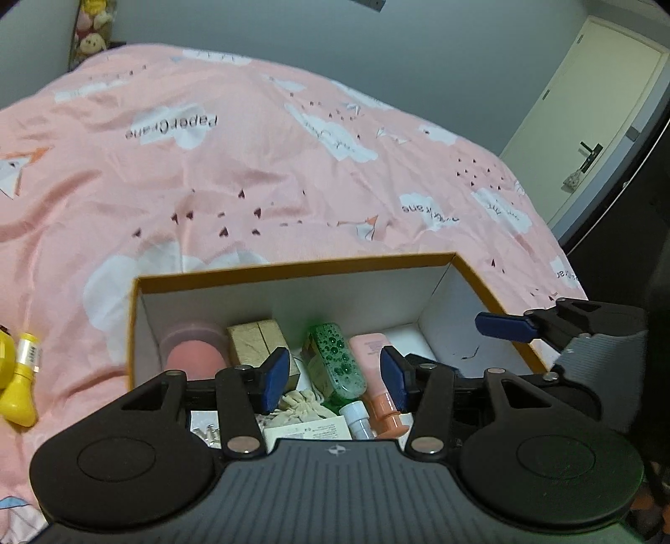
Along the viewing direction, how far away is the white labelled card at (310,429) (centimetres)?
22.5 centimetres from the camera.

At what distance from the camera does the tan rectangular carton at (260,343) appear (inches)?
Depth: 9.4 inches.

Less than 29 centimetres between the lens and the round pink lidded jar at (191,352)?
yes

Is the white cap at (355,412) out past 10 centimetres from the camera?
yes

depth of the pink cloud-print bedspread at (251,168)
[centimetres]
Its depth is about 43.1 centimetres.

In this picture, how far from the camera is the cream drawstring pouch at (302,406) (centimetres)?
Estimated at 24.0 centimetres.

